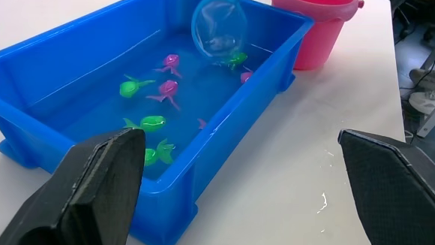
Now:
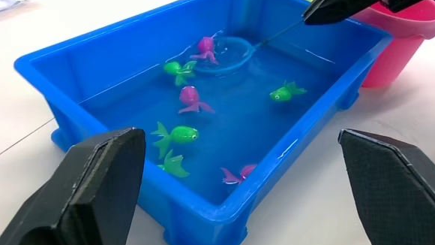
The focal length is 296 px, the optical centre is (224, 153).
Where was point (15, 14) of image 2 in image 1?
out of view
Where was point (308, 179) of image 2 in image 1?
[251, 157]
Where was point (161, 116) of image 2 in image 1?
[107, 115]
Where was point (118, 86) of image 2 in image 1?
[61, 91]
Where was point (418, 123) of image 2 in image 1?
[349, 97]
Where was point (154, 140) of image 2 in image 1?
hidden
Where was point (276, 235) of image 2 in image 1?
[225, 209]
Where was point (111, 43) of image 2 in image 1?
[47, 49]
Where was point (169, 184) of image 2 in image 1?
hidden
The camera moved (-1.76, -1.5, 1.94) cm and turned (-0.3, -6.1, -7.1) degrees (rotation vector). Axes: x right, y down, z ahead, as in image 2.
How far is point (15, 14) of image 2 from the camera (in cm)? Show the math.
In image 1: out of view, so can't triangulate
Depth: about 38.2 cm
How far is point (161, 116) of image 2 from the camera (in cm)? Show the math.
In image 1: (107, 115)
Lens distortion: small
Corrected for the turn = (107, 115) rotated by (0.3, 6.1, 7.1) degrees = (147, 103)
Shift in x = 147 - 161 = -14 px
Pixels from centre = 147 - 224 = -77 px
Depth = (focal length * move right - pixels from centre * move ahead) / shift = (296 * (-1.76) - (-77) * 1.94) / (-14) = (-520.96 - (-149.38)) / (-14) = -371.58 / (-14) = 26.5 cm
